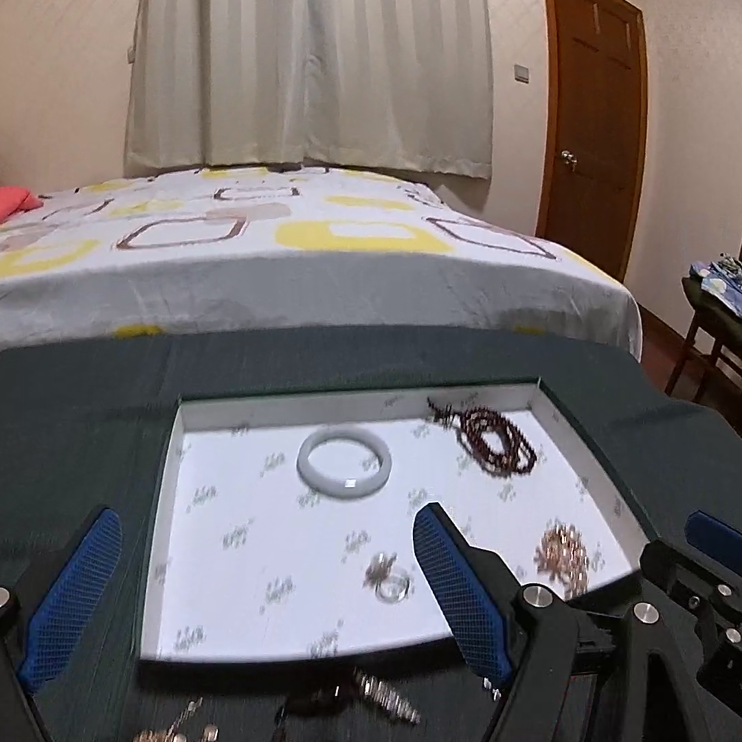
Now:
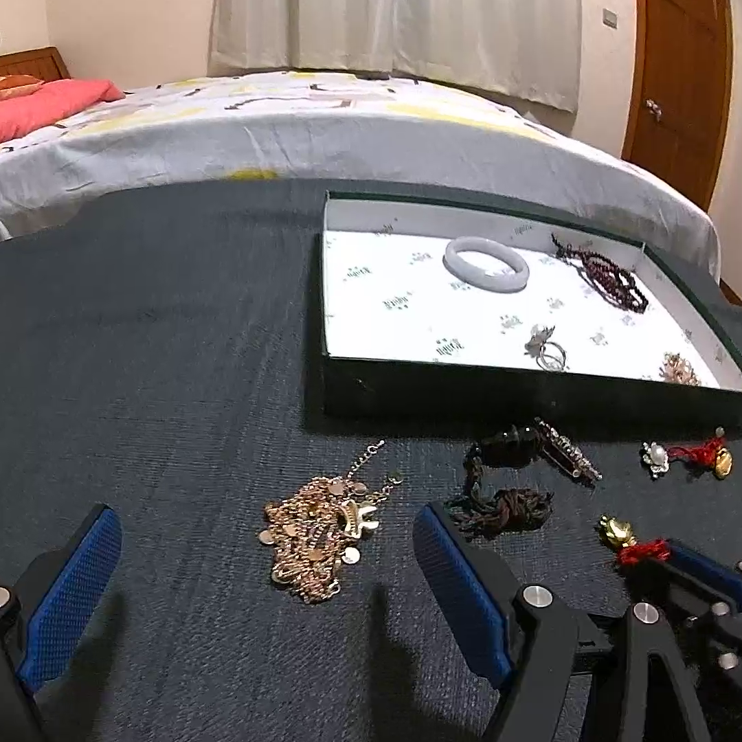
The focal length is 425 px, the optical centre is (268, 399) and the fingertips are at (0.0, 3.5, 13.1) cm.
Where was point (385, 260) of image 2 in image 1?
[236, 472]
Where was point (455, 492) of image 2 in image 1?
out of view
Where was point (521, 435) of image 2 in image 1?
[329, 697]
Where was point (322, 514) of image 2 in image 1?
out of view
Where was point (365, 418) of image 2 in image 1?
[190, 677]
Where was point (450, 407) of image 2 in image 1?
[261, 673]
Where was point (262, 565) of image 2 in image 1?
out of view
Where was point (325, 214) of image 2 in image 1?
[176, 421]
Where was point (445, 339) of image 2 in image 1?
[277, 580]
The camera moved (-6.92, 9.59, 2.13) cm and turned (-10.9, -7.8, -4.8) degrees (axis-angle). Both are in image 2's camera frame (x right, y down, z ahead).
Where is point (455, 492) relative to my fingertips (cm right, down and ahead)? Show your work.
Same point in image 1: out of view, so can't triangulate
Depth: about 16.0 cm
Right of the camera: about 7.7 cm
Down from the camera: about 3.9 cm
Offset = (right, down, depth) - fingertips = (7.7, 3.9, 16.0) - (0.0, 3.5, 13.1) = (7.7, 0.4, 2.9) cm
Would the fingertips close on that exact spot? no
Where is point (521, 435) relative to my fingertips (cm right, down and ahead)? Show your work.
Same point in image 1: (329, 697)
Lens distortion: too large to triangulate
Depth: about 16.3 cm
Right of the camera: about 11.2 cm
Down from the camera: about 1.6 cm
Offset = (right, down, depth) - fingertips = (11.2, 1.6, 16.3) - (0.0, 3.5, 13.1) = (11.2, -1.9, 3.2) cm
Would the fingertips close on that exact spot? no
